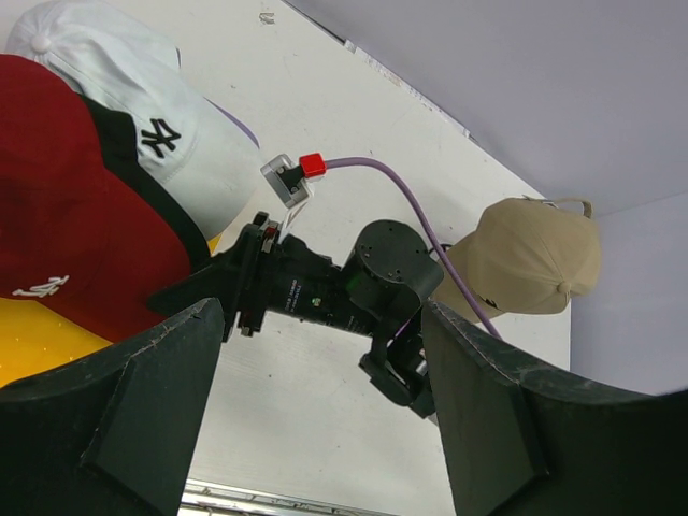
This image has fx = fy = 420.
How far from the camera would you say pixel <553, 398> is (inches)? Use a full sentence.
The range from the camera to pixel <553, 398> is 2.4 in.
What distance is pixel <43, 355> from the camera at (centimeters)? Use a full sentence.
Along the camera's viewing axis, pixel <43, 355> is 42.0 cm out.
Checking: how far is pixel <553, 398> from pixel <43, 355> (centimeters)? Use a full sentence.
Pixel <553, 398> and pixel <43, 355> are 49.0 cm apart.
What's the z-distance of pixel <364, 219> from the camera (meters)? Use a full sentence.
The distance from the camera to pixel <364, 219> is 0.679 m.
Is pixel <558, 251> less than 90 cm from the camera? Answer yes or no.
yes
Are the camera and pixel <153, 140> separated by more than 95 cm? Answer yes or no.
no
